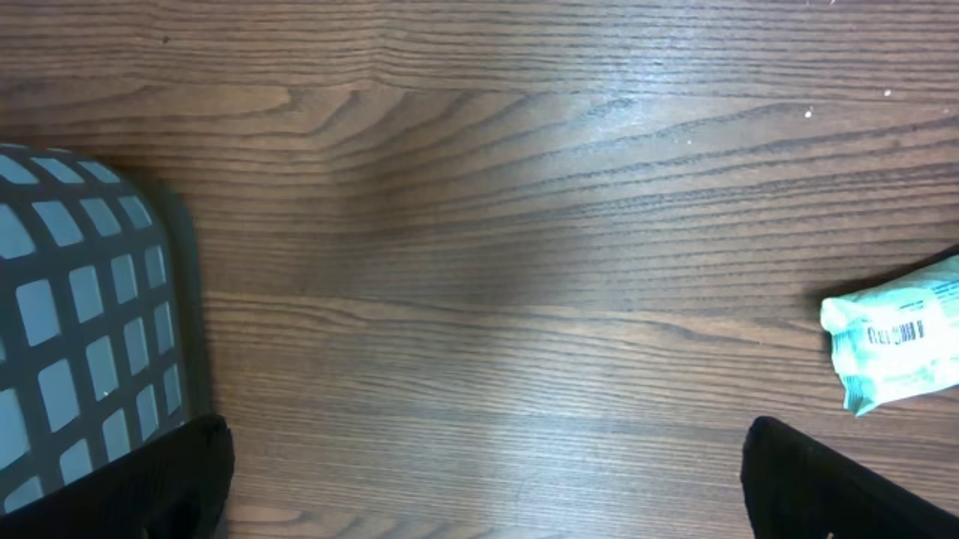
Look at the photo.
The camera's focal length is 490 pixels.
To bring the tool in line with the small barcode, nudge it right.
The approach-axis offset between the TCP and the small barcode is 15.1 centimeters.
